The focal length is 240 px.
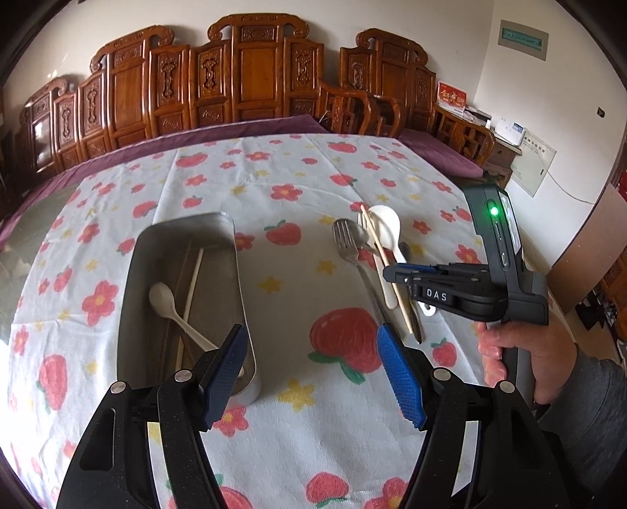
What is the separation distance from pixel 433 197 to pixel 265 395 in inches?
19.15

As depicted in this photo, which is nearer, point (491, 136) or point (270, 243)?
point (270, 243)

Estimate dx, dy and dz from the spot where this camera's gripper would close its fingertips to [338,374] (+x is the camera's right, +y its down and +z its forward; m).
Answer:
(0.025, 0.068, 0.081)

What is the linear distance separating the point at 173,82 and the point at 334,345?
1.349 m

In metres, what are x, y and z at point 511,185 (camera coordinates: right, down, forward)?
(1.509, -0.618, 1.283)

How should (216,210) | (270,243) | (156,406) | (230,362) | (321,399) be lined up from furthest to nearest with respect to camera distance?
(216,210) → (270,243) → (321,399) → (230,362) → (156,406)

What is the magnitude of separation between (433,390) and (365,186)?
1.421 ft

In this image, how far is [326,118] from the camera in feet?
3.376

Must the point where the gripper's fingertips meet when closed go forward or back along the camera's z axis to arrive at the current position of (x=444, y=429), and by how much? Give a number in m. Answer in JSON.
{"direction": "back", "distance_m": 0.084}

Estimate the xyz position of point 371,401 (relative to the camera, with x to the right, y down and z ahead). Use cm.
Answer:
(5.4, 12.6, 19.5)

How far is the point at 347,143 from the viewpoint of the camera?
604 mm

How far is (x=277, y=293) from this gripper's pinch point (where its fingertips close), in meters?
0.141

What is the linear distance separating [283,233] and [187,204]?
18.4 centimetres

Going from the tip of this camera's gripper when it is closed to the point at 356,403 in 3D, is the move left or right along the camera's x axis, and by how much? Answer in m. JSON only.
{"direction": "right", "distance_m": 0.040}

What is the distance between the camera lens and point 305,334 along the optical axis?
0.777 feet

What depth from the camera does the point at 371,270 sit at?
30.4 cm

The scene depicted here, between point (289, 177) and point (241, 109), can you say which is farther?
point (241, 109)

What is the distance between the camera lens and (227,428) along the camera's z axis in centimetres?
16.5

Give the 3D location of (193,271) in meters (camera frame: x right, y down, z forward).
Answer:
(-0.146, 0.006, 0.270)

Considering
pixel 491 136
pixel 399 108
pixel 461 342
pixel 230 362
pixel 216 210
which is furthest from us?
pixel 491 136

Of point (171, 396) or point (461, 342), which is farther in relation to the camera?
point (461, 342)

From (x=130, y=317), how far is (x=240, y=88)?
122.2 cm

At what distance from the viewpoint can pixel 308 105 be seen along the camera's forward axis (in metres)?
1.086

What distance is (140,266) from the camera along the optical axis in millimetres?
222

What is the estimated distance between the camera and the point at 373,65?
3.295 feet

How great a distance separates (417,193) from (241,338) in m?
0.478

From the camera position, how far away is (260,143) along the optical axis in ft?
1.808
